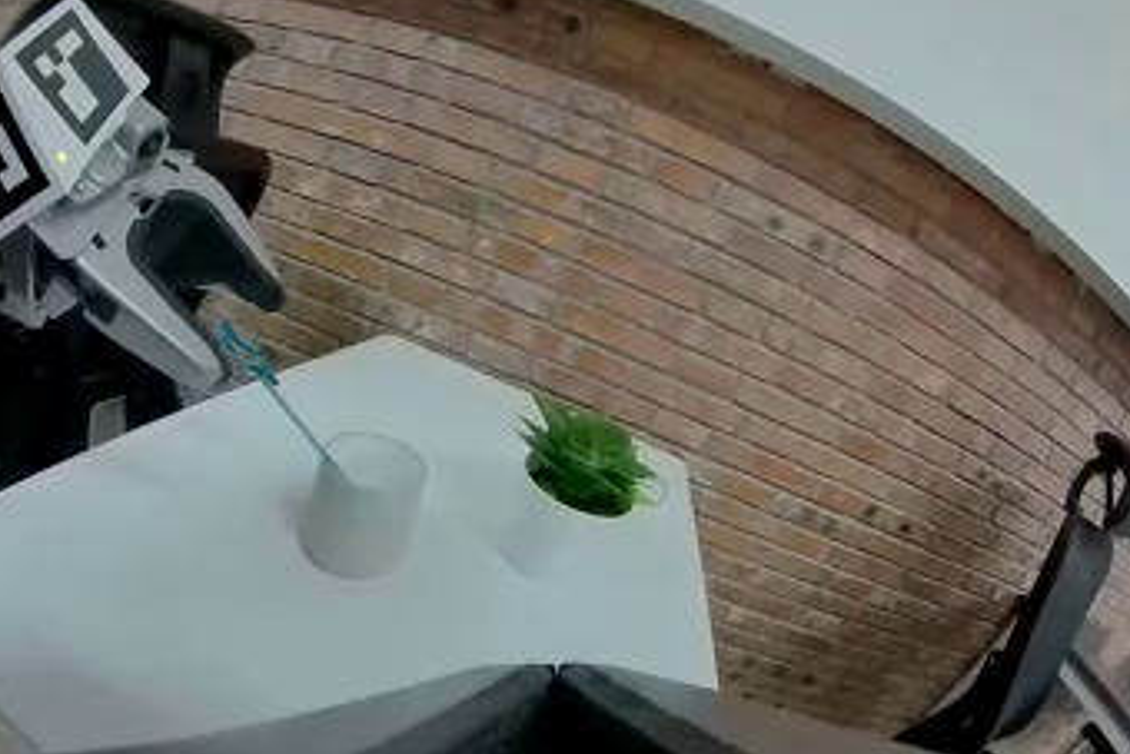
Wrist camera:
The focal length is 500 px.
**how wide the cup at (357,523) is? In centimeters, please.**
8.2 cm

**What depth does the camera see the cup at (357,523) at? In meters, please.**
0.361 m

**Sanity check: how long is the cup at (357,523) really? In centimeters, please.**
12.1 cm

